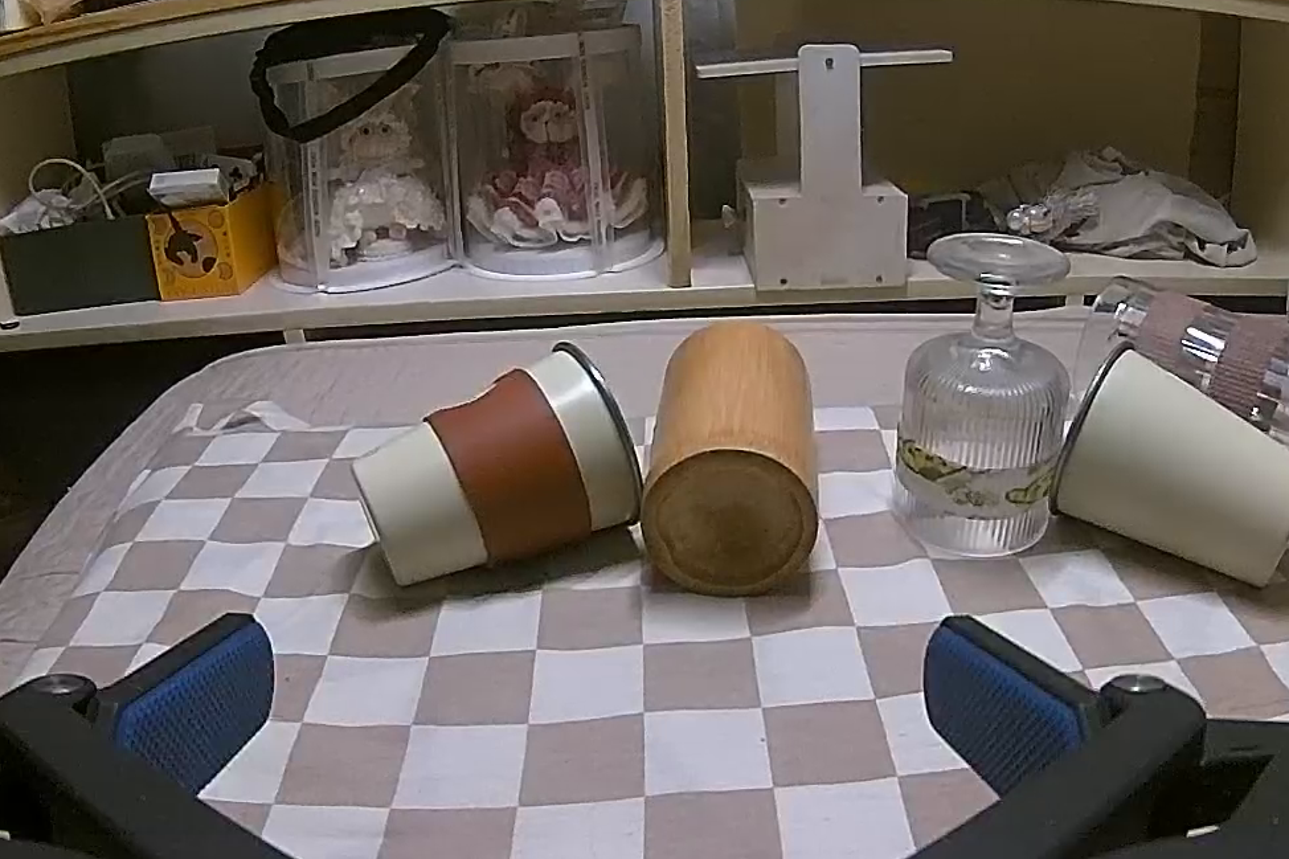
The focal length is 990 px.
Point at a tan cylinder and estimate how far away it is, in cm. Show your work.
Pixel: (729, 493)
Endpoints: (650, 457), (815, 457)
Span in pixels = 815 − 650 = 165 px
True span ≈ 6.4 cm
Depth = focal length × true span / span in pixels = 990 × 6.4 / 165 = 38.4 cm
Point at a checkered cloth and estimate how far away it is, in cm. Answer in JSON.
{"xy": [582, 725], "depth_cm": 31.8}
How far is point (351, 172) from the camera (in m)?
0.86
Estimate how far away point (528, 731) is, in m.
0.32
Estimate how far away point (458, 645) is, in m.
0.36
